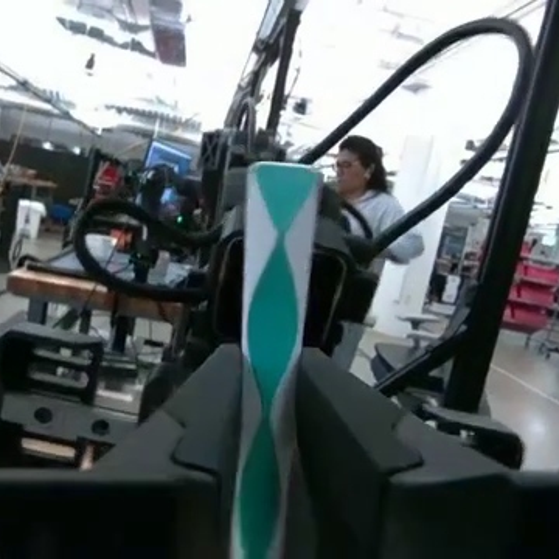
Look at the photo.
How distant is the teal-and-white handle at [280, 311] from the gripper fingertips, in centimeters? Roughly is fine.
roughly 2 cm
